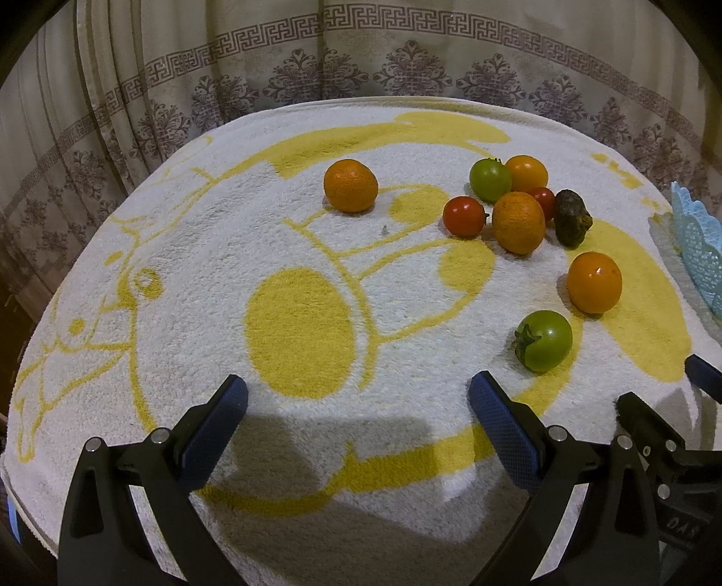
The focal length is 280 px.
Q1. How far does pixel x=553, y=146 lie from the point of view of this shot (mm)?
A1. 261 mm

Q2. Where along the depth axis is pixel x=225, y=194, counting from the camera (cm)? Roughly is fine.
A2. 20 cm

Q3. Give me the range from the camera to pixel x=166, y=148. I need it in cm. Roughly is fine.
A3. 35 cm

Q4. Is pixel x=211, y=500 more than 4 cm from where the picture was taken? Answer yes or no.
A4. yes

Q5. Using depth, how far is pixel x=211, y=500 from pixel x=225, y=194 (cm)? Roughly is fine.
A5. 22 cm

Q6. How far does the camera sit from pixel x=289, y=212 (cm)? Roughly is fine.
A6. 18 cm

